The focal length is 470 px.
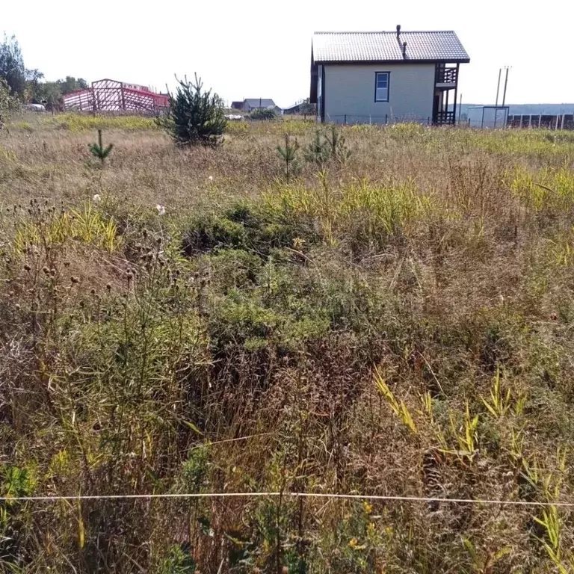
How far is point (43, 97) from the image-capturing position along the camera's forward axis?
4334cm

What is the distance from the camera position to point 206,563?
178cm

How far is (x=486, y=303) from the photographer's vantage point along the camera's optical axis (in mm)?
3166

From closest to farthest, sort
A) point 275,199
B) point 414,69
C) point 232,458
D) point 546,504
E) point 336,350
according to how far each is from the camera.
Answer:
point 546,504
point 232,458
point 336,350
point 275,199
point 414,69

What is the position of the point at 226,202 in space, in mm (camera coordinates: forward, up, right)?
(5191, 944, -670)

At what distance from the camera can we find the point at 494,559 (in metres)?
1.62

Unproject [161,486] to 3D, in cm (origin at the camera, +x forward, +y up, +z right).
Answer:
(195, -83, -53)

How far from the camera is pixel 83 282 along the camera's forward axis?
10.8ft

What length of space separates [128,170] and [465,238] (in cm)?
528

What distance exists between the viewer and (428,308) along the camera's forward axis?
10.4 ft

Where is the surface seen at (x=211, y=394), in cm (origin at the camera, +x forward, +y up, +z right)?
(252, -58, -41)

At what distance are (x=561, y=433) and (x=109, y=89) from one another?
33.2 metres

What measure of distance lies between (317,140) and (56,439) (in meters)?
6.32

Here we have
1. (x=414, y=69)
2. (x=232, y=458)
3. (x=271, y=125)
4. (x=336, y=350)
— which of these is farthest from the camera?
(x=414, y=69)

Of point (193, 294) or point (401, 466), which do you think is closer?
point (401, 466)

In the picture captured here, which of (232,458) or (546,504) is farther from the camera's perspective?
(232,458)

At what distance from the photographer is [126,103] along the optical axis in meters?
29.6

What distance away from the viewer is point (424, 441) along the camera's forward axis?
2.11m

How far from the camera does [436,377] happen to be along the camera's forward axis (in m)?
2.68

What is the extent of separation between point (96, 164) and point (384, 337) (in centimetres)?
633

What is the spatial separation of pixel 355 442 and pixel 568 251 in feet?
9.13

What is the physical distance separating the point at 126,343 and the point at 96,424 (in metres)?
0.50

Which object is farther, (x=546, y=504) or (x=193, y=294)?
(x=193, y=294)
